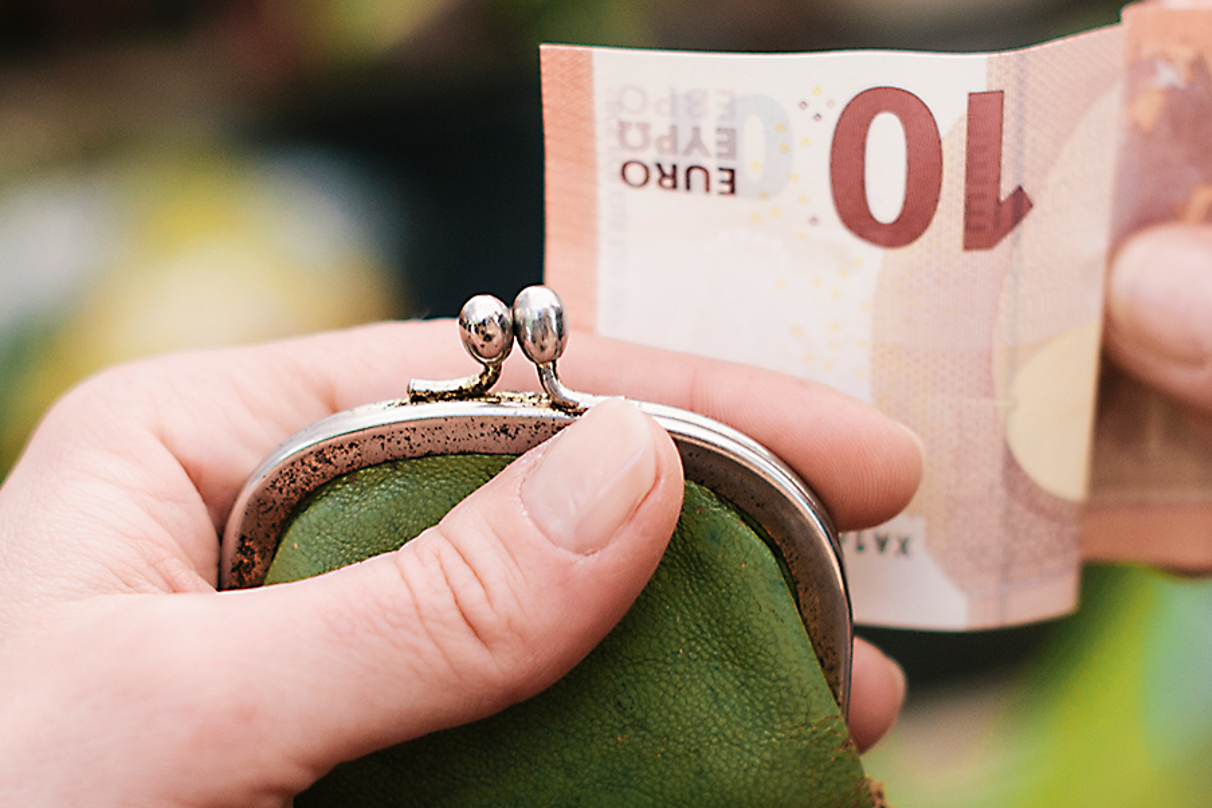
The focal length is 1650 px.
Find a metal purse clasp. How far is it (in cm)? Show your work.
Location: (533, 427)
Edges: (279, 443), (824, 512)
Size in pixels = √((824 − 279)² + (512 − 443)²) = 549 px
Actual size ≈ 5.8 cm
Distance from the camera = focal length × actual size / size in pixels = 1650 × 5.8 / 549 = 17.4 cm
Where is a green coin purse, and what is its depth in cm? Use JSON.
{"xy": [623, 732], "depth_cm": 17.9}
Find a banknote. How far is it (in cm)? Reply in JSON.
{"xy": [980, 253], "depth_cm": 19.0}
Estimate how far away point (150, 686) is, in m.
0.16
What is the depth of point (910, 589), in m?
0.21
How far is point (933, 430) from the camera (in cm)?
19.9
